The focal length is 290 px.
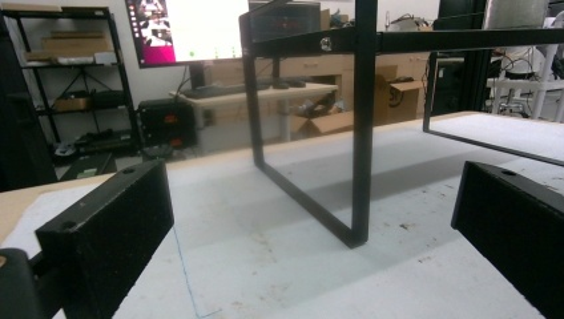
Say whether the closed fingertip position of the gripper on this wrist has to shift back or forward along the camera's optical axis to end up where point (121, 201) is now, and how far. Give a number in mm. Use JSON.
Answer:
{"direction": "back", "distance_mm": 46}

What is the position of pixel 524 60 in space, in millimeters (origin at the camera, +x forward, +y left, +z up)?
(2110, -1785, 734)

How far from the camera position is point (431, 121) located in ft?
1.869

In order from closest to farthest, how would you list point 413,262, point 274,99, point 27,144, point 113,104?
point 413,262
point 274,99
point 27,144
point 113,104

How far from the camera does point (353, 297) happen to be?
0.565 feet

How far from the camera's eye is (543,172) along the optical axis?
0.328 metres

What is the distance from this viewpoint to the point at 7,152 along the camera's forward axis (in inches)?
65.33

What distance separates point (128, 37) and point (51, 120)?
103.3 cm

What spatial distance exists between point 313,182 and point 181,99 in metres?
1.341

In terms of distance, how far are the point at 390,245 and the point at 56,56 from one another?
9.809 ft

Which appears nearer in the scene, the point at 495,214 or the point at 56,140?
the point at 495,214

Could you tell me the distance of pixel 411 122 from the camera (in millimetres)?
563

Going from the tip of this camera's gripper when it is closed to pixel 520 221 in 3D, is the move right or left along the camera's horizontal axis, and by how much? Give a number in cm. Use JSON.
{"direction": "right", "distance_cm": 4.2}

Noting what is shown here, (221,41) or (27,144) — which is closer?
(221,41)

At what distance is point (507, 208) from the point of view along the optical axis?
0.066m

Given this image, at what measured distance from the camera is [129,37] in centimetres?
256.7

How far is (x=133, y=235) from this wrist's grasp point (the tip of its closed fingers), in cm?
6.4

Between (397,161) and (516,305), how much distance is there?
23.2 cm

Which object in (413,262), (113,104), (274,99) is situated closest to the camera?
(413,262)

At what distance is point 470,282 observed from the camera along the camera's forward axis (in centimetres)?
17.9

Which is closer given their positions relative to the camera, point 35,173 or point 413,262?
point 413,262

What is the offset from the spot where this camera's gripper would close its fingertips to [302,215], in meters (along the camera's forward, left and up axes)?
(0.149, -0.009, -0.043)

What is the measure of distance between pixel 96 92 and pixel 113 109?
20.8cm

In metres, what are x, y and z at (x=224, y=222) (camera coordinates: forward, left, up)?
(0.258, 0.052, -0.056)

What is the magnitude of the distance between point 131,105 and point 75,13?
0.783 metres

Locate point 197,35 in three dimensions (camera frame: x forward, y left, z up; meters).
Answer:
(1.475, 0.435, 0.641)

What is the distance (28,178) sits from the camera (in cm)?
175.1
